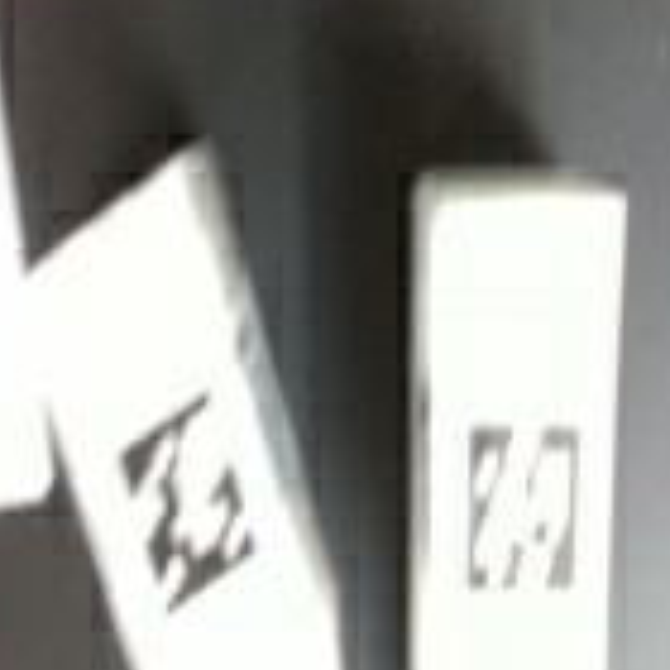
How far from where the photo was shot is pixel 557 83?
0.160 m

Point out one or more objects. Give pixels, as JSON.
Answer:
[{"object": "tilted leg", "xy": [193, 514]}, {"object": "straight leg", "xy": [528, 466]}]

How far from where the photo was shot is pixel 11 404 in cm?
16.2

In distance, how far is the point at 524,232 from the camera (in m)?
0.103

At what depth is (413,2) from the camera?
157 millimetres

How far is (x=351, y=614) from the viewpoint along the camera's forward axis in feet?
0.561

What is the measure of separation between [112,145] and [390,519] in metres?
0.075

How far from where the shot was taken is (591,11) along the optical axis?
0.522 feet

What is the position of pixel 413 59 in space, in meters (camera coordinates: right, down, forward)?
(0.016, -0.032, 0.159)

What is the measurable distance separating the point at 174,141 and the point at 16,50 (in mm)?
33

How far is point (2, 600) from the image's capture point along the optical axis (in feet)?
0.550

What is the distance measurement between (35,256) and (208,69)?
43 mm

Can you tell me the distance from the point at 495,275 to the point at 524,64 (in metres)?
0.065

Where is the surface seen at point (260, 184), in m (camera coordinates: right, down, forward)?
(-0.016, -0.018, 0.160)

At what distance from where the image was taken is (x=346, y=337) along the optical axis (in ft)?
0.538
